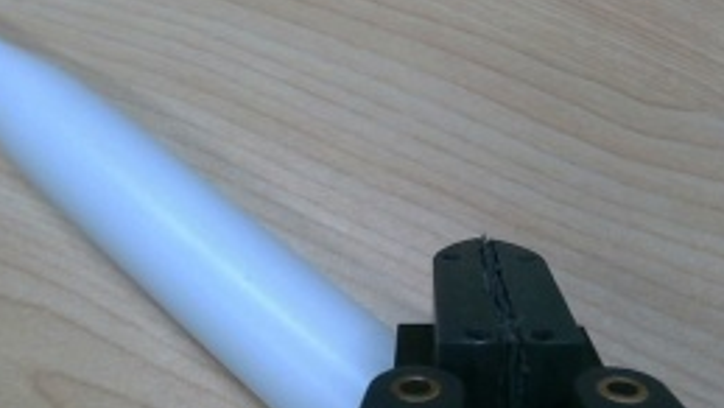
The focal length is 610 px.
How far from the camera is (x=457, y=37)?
0.168 m

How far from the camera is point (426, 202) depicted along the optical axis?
14.3 centimetres

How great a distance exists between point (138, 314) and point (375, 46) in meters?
0.091

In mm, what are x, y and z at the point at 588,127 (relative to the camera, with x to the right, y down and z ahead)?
(57, -20, 150)

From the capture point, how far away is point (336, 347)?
9.4 cm

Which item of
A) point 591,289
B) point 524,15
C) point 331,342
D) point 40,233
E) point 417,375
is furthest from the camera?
point 524,15

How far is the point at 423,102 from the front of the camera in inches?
6.22

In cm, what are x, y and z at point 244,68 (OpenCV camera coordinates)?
(-3.0, -3.6, 16.9)

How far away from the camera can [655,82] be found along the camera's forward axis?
0.508 ft

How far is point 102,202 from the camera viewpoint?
0.452 ft

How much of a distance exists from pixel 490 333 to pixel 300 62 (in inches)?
4.38

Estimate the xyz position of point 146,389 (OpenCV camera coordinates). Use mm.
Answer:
(-44, 38, 128)

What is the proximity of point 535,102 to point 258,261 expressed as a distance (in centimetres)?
8.3

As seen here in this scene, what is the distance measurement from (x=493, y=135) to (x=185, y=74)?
8.3 centimetres

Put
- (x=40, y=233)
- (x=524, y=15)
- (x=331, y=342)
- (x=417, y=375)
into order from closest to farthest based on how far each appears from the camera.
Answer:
1. (x=417, y=375)
2. (x=331, y=342)
3. (x=40, y=233)
4. (x=524, y=15)

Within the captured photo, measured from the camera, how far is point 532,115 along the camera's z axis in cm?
15.3

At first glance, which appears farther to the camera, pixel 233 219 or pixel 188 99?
pixel 188 99

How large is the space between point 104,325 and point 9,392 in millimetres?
22

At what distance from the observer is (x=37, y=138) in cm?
14.9

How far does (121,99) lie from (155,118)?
0.012m

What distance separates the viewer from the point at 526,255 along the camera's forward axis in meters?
0.097

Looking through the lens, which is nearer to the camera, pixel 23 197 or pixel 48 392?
pixel 48 392
